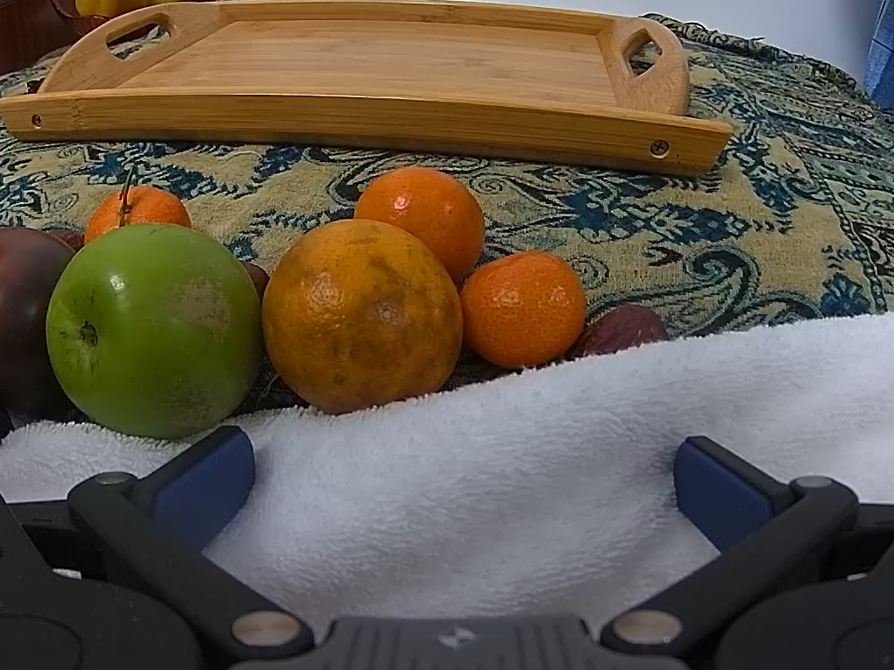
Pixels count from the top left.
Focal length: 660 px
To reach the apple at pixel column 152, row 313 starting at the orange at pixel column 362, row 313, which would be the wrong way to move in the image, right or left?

right

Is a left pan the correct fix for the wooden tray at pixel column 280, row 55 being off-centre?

yes

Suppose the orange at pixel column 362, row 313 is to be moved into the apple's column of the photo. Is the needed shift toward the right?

no

